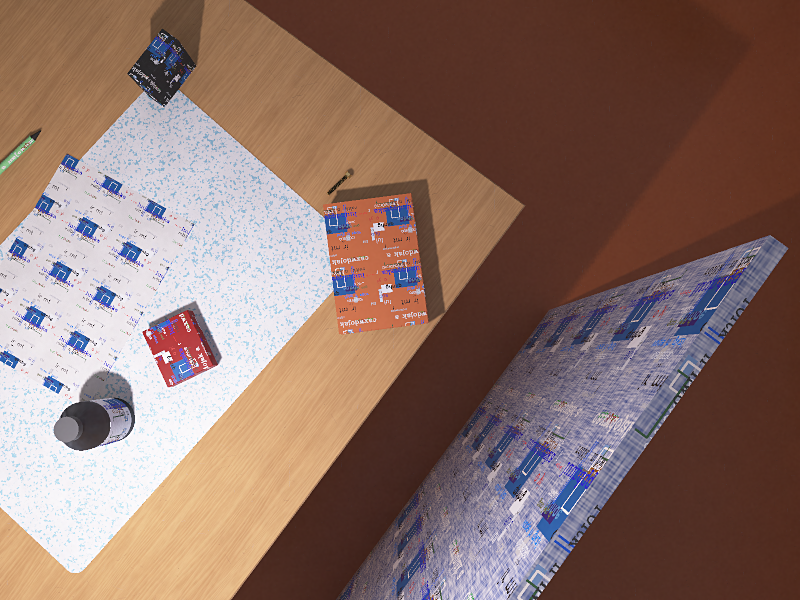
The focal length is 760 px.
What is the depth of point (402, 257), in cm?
103.2
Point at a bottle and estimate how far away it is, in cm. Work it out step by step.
Position in the image: (94, 423)
Edge pixels: (87, 401), (100, 445)
Apparent size = sqrt((100 - 87)**2 + (445 - 401)**2) = 46 px
Actual size ~ 5.7 cm
Distance = focal length * actual size / apparent size = 760 * 5.7 / 46 = 94.2 cm
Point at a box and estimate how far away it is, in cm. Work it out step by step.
Position in the image: (162, 68)
Edge pixels: (144, 91), (181, 44)
Apparent size = sqrt((181 - 144)**2 + (91 - 44)**2) = 60 px
Actual size ~ 8.0 cm
Distance = focal length * actual size / apparent size = 760 * 8.0 / 60 = 101.3 cm
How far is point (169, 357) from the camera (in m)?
1.025
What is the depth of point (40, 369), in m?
1.052
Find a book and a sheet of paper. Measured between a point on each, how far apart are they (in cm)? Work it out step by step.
Book: pixel (375, 264), depth ~ 103.1 cm
Sheet of paper: pixel (82, 278), depth ~ 106.2 cm
Gap in the image plane ~ 41.2 cm
Depth gap = 106.2 - 103.1 = 3.1 cm
Distance = sqrt(gap in the image plane**2 + depth gap**2) = sqrt(41.2**2 + 3.1**2) = 41.3 cm
